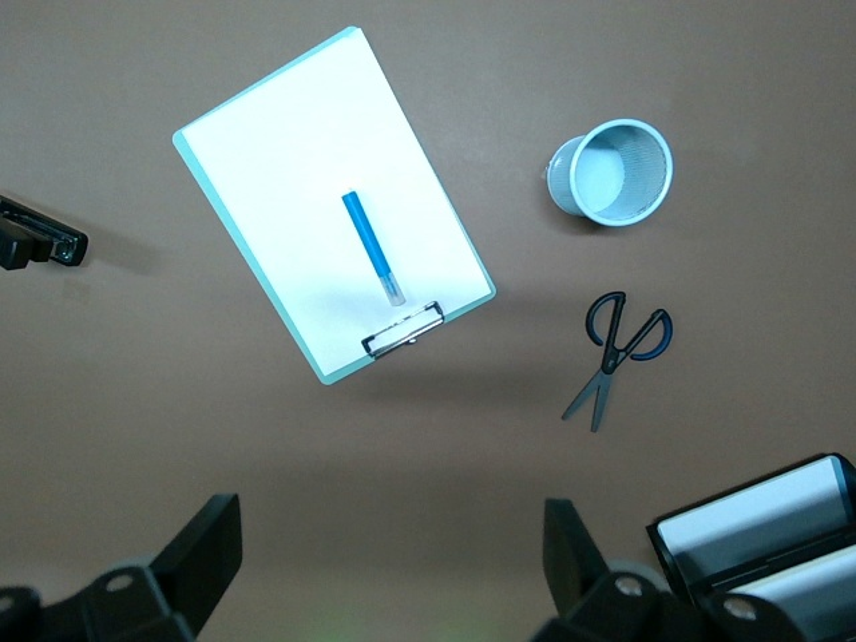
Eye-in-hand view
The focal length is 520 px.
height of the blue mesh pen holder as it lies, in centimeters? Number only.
9.7
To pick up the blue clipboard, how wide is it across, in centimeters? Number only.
22.1
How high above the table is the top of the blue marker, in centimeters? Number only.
1.7
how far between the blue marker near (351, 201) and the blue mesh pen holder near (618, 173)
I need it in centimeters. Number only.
27.7
